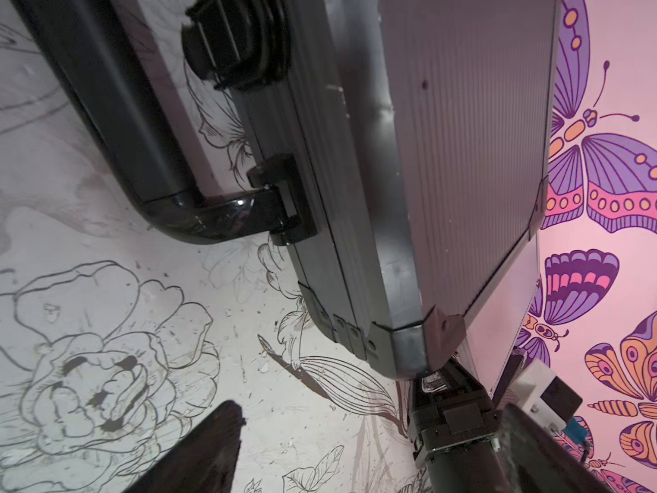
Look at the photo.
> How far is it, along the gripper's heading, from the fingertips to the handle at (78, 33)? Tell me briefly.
Roughly 5.4 cm.
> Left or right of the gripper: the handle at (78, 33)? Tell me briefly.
Left for the handle at (78, 33).
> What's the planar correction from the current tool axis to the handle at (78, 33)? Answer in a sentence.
Move 9.7 cm to the left and 10.6 cm up.
